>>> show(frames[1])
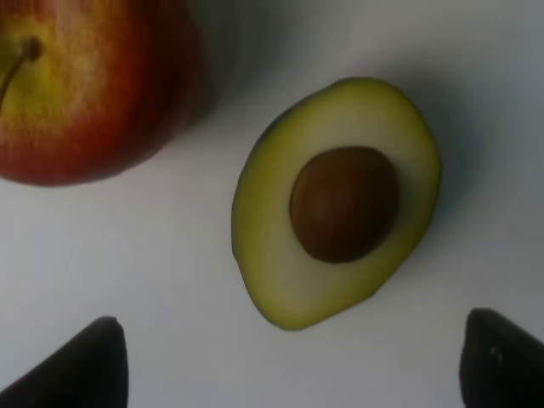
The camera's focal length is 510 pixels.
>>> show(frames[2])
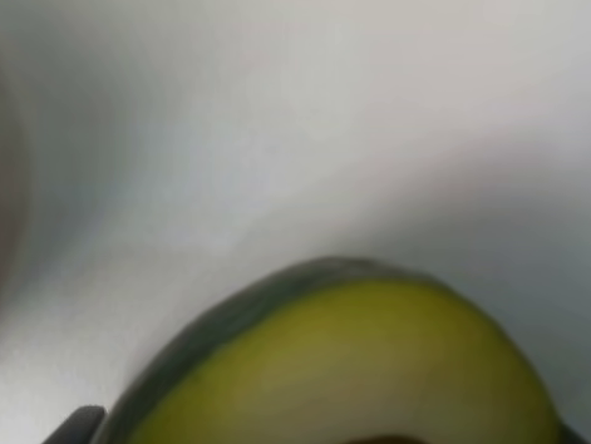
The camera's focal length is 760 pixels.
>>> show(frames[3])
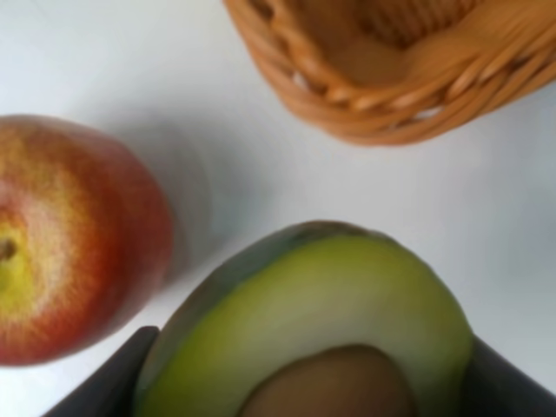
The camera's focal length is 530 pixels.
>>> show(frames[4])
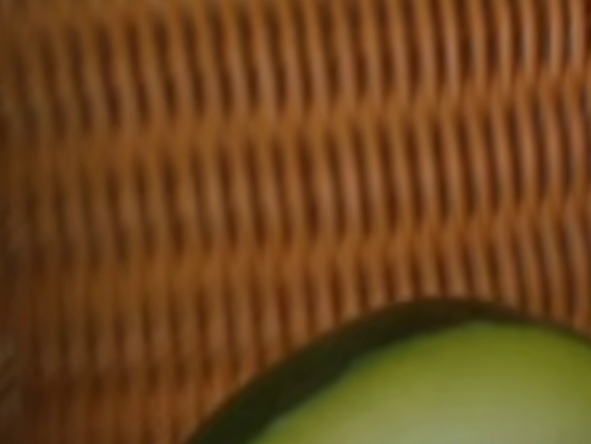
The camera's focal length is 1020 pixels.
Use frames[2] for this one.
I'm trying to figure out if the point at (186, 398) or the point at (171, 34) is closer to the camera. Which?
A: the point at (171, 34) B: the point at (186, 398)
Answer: B: the point at (186, 398)
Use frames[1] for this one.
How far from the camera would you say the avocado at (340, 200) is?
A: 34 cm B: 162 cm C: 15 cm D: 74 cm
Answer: C: 15 cm
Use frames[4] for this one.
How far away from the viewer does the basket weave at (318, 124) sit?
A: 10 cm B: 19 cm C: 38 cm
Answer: B: 19 cm
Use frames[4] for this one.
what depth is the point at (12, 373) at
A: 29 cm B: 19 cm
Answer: B: 19 cm
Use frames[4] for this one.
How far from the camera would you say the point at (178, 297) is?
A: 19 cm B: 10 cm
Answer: A: 19 cm
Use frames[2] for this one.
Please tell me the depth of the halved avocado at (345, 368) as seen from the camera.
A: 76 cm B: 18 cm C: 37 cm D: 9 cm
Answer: D: 9 cm
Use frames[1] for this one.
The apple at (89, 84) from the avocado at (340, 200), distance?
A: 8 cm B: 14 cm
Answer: A: 8 cm
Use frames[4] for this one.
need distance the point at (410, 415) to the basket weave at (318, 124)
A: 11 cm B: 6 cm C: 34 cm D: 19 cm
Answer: A: 11 cm
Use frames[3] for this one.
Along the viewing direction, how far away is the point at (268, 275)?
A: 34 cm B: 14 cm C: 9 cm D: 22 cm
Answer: C: 9 cm
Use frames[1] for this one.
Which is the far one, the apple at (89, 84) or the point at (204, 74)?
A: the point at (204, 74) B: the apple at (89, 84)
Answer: A: the point at (204, 74)
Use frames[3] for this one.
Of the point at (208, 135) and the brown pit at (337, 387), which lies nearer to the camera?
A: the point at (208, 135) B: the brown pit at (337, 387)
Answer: B: the brown pit at (337, 387)
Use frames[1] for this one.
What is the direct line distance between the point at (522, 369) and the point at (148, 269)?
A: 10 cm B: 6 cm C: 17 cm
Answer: C: 17 cm
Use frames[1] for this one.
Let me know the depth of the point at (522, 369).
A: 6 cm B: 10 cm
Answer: B: 10 cm
